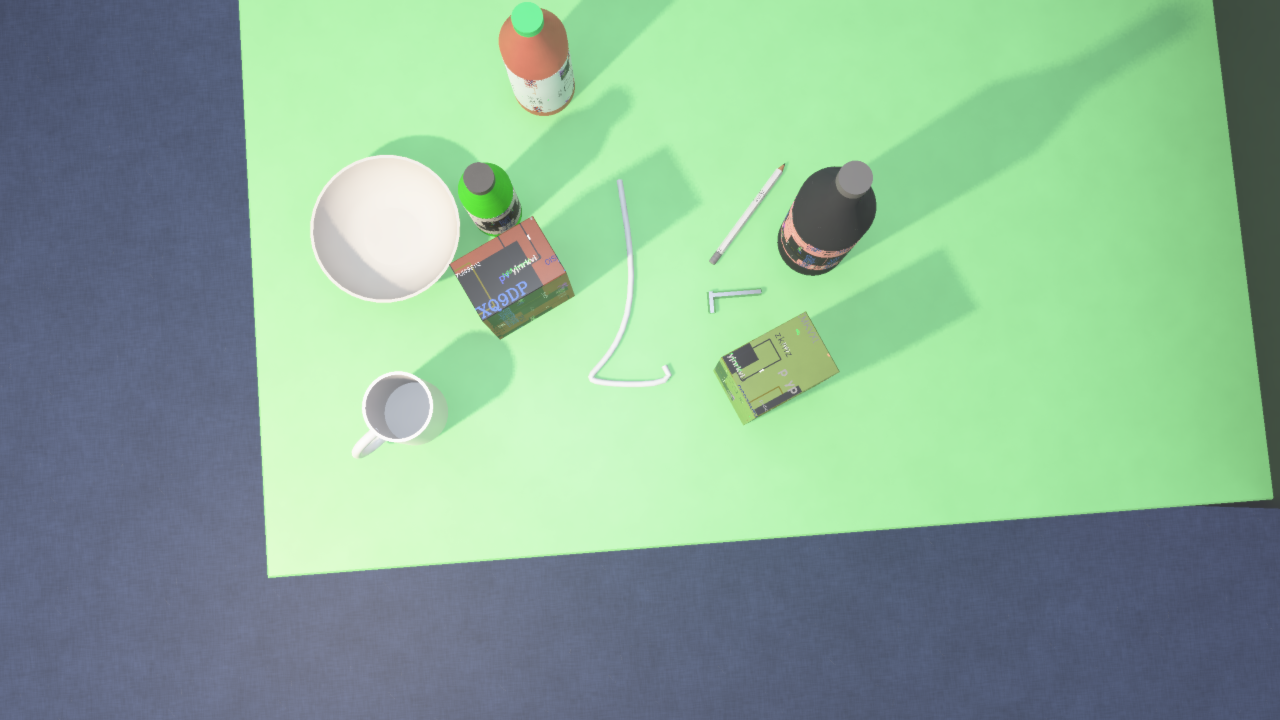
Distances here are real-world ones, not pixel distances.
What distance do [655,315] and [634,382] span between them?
77mm

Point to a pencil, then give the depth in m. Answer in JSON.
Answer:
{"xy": [746, 215], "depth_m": 1.446}

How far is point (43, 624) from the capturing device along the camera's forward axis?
7.539ft

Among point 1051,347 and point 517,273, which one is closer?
point 517,273

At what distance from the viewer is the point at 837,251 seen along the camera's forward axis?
130.0 centimetres

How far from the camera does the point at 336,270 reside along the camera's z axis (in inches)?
55.84

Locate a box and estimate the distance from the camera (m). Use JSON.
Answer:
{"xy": [775, 368], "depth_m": 1.284}

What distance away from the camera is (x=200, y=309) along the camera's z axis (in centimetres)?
234.9

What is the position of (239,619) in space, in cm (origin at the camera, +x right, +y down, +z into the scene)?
(-69.2, 44.8, 229.8)

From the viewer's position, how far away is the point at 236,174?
237.2 centimetres

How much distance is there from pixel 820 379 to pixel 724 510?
217 millimetres

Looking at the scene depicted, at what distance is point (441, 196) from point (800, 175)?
391 mm

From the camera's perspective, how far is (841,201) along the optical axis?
3.892 feet

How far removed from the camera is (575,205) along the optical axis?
4.774ft

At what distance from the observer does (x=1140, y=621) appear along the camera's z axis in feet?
7.521

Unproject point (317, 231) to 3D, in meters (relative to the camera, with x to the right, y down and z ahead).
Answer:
(-0.342, -0.136, 1.412)

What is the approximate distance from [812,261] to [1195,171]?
1.488ft

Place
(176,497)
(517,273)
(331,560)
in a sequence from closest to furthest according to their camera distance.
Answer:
(517,273), (331,560), (176,497)
